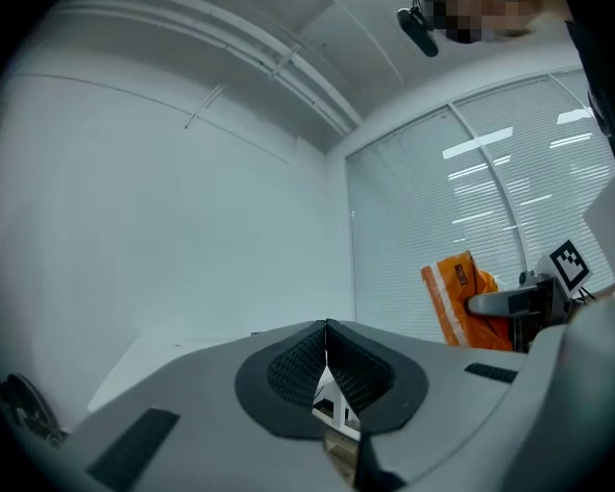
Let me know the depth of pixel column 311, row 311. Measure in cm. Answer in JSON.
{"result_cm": 137}

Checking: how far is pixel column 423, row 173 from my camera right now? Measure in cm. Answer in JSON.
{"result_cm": 98}

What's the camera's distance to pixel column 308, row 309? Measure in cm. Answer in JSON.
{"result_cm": 135}

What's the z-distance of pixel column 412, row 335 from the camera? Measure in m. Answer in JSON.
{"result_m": 0.89}

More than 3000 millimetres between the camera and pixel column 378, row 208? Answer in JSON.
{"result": false}

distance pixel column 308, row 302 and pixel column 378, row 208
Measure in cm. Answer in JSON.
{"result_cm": 104}

